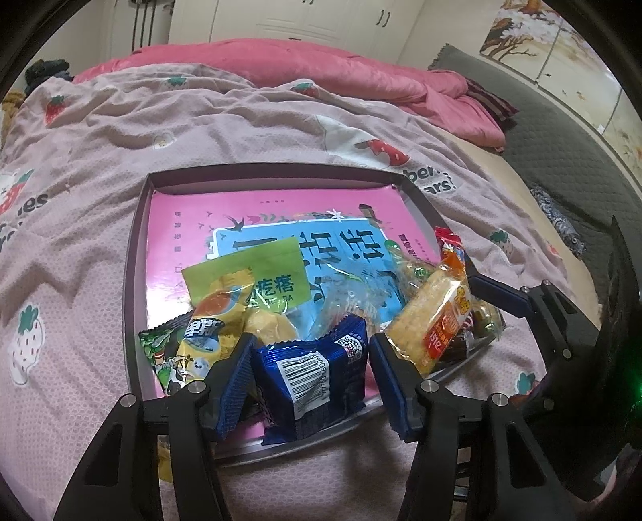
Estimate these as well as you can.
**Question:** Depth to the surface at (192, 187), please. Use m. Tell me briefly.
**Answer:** Measured from the camera, the surface at (192, 187) is 0.20 meters away.

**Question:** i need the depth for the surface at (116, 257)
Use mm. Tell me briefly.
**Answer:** The surface at (116, 257) lies at roughly 149 millimeters from the camera.

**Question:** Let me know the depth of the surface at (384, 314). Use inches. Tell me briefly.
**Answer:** The distance between the lens and the surface at (384, 314) is 8 inches.

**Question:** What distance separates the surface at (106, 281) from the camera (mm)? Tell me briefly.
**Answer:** The surface at (106, 281) is at a depth of 138 millimeters.

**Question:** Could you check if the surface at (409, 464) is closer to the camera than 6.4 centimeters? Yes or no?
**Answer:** no

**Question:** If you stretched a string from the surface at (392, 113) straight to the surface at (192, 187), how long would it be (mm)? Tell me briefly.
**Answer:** From the surface at (392, 113) to the surface at (192, 187) it is 484 millimeters.

